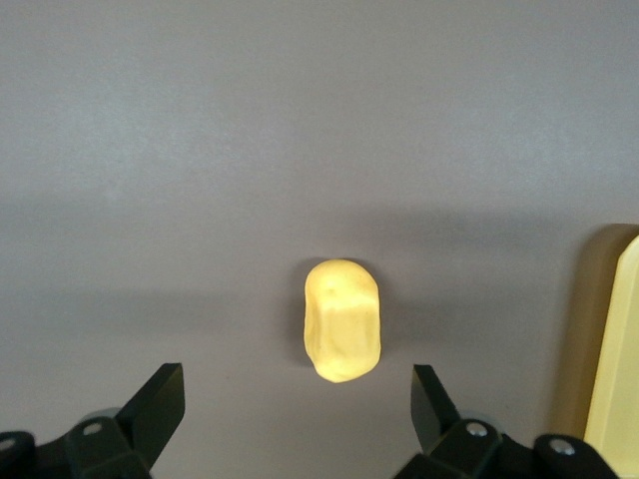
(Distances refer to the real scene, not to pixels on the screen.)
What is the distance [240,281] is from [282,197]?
75 millimetres

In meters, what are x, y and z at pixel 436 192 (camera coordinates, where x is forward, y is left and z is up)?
(0.300, -0.088, 0.040)

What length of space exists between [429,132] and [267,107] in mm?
124

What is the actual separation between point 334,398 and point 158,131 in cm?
25.4

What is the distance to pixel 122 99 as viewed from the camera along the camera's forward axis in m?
0.285

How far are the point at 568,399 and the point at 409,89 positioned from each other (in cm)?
29.0

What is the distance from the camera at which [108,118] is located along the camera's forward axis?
11.30 inches

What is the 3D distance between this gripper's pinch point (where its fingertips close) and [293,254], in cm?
15.0

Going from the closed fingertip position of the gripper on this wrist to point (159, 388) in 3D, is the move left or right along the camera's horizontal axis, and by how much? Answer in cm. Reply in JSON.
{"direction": "left", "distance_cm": 4.5}

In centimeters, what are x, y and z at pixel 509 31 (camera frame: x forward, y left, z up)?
(28.4, -13.8, 15.7)

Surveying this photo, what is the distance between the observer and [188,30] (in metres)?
0.279

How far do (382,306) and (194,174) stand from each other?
0.591 feet

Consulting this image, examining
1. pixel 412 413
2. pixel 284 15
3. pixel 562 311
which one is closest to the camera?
pixel 412 413

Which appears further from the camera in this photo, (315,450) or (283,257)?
(315,450)

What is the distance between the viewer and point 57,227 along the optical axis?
0.297m

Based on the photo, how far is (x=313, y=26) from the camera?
0.281 meters

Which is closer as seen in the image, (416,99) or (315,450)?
(416,99)

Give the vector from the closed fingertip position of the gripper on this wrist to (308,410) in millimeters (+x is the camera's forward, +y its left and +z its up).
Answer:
(158, 2, -77)

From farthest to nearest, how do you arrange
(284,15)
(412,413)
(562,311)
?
(562,311), (284,15), (412,413)

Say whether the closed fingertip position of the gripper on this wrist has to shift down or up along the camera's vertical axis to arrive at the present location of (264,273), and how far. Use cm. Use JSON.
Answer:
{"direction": "up", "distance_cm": 3.8}

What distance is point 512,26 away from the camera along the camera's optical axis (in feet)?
0.929

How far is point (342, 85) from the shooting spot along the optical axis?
0.287 m

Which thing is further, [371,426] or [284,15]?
[371,426]

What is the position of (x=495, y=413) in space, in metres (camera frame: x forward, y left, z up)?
(0.327, -0.147, -0.145)

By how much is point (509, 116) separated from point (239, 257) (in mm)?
234

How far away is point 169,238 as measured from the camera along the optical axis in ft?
0.986

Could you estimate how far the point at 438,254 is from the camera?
30.7 centimetres
